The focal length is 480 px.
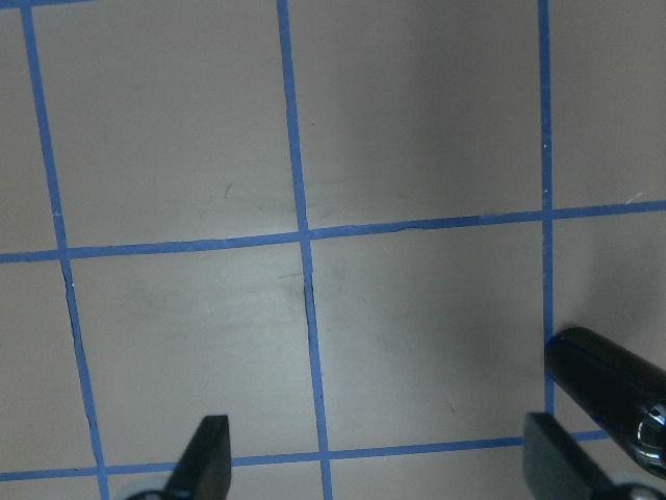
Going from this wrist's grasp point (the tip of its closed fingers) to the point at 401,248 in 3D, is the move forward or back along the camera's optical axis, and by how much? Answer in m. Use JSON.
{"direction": "forward", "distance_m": 0.318}

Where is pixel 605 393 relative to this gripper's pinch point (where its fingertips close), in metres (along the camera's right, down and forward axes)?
(0.207, 0.059, 0.232)

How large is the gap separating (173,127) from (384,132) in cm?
20.2

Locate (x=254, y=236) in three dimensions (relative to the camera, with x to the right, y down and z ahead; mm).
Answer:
(-82, -12, 477)

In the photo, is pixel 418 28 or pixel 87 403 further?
pixel 87 403

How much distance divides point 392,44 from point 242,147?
171mm

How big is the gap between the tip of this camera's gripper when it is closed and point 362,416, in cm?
36.5

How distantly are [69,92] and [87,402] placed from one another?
314 millimetres

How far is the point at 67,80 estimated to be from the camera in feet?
1.491

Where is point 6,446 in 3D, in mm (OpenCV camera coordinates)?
(-355, 211, 512)

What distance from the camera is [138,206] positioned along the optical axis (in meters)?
0.473

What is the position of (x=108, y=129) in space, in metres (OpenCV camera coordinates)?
(-0.220, -0.115, 0.461)

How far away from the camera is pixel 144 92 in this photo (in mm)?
456

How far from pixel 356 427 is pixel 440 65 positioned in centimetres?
37.3

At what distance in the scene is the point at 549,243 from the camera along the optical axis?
18.80 inches

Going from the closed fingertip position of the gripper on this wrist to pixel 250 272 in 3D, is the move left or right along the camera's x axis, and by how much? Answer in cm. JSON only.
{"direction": "left", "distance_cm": 9.9}

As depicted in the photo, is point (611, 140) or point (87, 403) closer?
point (611, 140)

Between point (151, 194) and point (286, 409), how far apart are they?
10.20 inches

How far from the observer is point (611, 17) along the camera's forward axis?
1.458 feet

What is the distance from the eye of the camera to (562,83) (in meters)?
0.454

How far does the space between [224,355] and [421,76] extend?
0.338m

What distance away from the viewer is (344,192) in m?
0.470

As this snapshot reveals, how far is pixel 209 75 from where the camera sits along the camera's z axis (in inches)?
17.85

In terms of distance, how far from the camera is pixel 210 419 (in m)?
0.142
